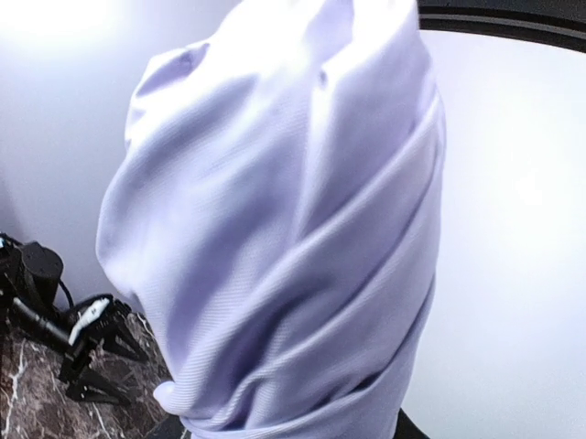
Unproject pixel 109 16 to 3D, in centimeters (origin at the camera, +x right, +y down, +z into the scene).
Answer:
(-37.8, -44.0, 50.5)

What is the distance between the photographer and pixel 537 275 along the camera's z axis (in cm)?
42.8

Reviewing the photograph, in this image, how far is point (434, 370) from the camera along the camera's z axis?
545 mm

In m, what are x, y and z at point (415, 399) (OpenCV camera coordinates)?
(0.282, 0.386, 0.562)

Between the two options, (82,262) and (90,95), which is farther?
(82,262)

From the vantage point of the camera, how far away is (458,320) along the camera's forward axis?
1.738 ft

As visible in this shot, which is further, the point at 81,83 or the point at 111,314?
the point at 81,83

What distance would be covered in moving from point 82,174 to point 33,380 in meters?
0.449

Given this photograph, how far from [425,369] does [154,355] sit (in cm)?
59.8

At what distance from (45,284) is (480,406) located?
0.743 m

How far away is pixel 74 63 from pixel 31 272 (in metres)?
0.478

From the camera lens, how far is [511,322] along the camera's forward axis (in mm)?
451

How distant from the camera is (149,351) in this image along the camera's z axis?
0.636 m

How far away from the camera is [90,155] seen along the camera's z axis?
594 mm

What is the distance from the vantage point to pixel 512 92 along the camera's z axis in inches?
18.61

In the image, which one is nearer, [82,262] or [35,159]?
[35,159]

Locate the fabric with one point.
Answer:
(284,229)

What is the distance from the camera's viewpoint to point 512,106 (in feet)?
1.560
